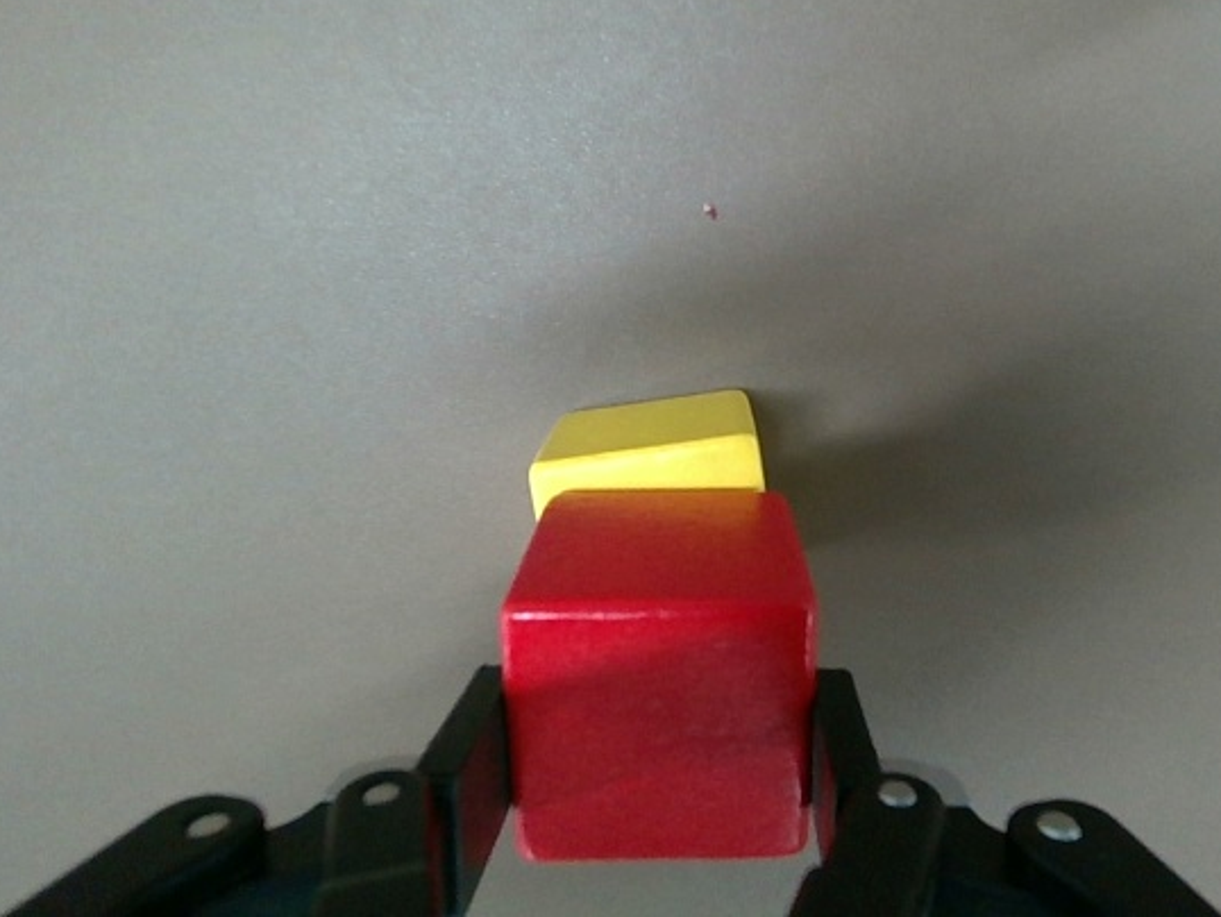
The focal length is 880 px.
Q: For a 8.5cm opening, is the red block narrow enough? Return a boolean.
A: True
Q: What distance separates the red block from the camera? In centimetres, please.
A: 14.3cm.
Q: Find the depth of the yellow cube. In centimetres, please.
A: 19.3cm.
